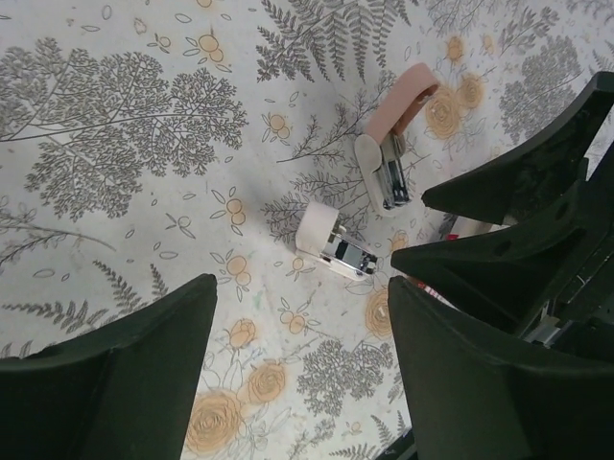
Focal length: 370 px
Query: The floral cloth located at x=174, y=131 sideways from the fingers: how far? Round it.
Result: Estimate: 0.07 m to the left.
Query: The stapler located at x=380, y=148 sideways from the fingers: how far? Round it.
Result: Estimate: 0.05 m to the right.
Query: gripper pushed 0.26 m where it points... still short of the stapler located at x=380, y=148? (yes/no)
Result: No.
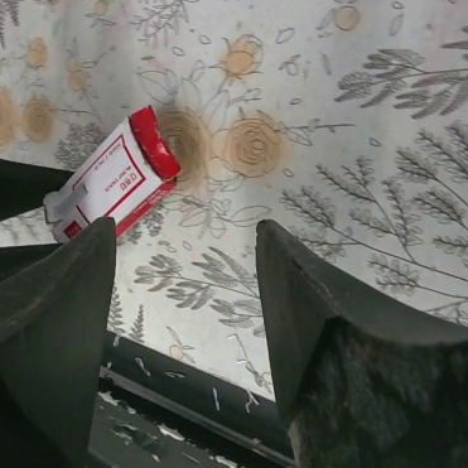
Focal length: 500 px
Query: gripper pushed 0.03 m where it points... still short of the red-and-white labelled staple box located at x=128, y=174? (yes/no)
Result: Yes.
